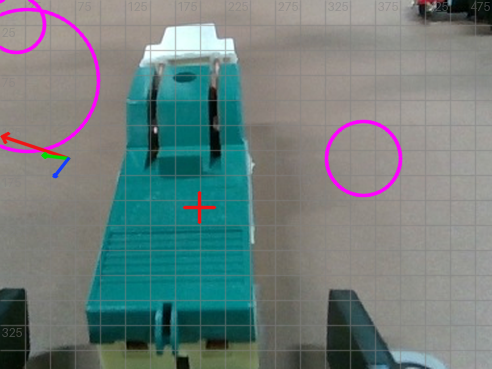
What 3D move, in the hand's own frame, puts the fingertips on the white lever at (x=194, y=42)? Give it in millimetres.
It's 4 millimeters to the right, 93 millimeters up and 58 millimeters forward.
